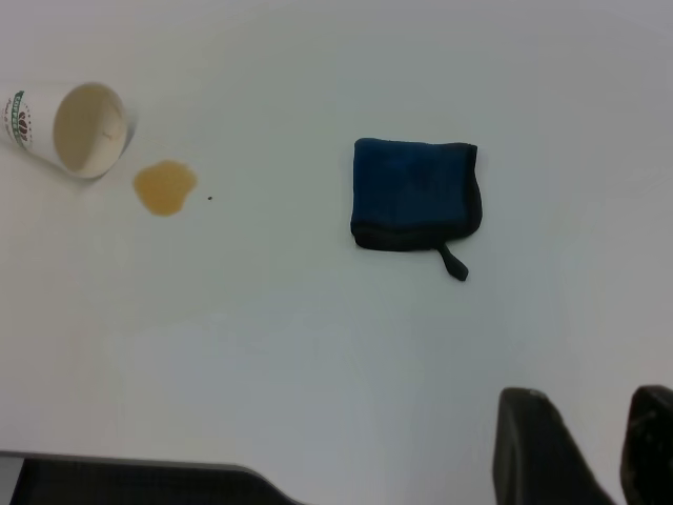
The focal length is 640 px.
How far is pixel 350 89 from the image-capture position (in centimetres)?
66.9

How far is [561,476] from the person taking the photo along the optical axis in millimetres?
90

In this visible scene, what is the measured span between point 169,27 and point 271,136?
215 millimetres

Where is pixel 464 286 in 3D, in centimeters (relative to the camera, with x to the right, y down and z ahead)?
(11.2, 2.4, 53.7)

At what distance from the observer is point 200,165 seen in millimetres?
626

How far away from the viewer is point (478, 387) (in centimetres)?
48.9

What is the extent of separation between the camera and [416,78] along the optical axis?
673mm

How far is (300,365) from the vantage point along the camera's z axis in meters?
0.508

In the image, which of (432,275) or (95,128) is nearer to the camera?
(432,275)

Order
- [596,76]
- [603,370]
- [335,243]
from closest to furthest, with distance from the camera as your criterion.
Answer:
[603,370] → [335,243] → [596,76]

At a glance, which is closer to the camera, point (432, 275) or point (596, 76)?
point (432, 275)

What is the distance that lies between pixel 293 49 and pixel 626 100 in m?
0.347

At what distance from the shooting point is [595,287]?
0.529 meters

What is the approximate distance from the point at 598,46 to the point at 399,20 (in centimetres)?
21.5

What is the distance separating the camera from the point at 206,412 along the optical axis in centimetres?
49.3

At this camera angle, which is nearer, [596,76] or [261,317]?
[261,317]

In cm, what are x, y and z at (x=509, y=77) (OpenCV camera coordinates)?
(18.4, -18.7, 66.5)

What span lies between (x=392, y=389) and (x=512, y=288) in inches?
5.30

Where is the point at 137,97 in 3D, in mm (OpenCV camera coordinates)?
(-205, -170, 683)

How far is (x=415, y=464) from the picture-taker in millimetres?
462

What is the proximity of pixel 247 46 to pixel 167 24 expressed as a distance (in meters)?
0.105

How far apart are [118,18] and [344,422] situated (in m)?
0.552

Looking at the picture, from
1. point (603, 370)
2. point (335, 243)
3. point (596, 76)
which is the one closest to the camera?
point (603, 370)
